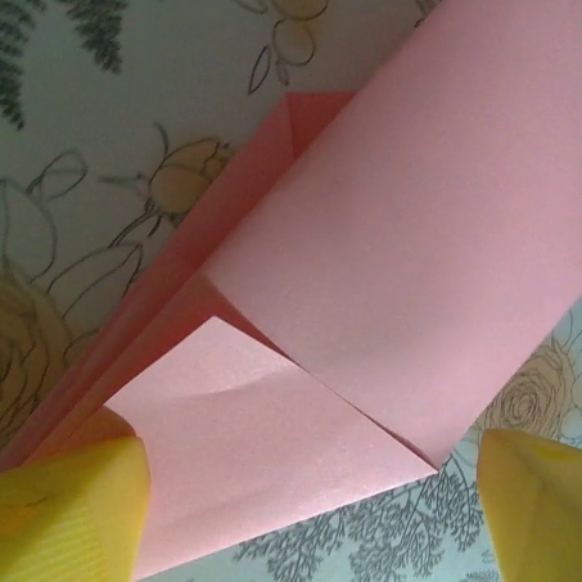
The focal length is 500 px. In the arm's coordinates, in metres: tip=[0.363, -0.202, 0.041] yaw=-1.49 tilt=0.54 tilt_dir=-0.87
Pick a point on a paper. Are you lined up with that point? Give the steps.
Paper: at (415, 251)
Spot straight below the gripper: (285, 429)
Error right in the picture: about 0.030 m
Error up in the picture: about 0.036 m
Picture right, in the arm's axes = (cos(yaw), sin(yaw)) = (cos(-1.49), sin(-1.49)) = (0.081, -0.997)
Picture up, in the arm's axes = (-sin(yaw), cos(yaw)) = (0.997, 0.081)
Move = error right * picture right + error up * picture up = 0.030 * (0.081, -0.997) + 0.036 * (0.997, 0.081) = (0.038, -0.027) m
Target = tip + move = (0.363, -0.202) + (0.038, -0.027) = (0.401, -0.229) m
Distance to move = sqrt(0.038^2 + (-0.027)^2) = 0.047 m
Lined up (within 0.02 m)? 0.047 >= 0.02, so no
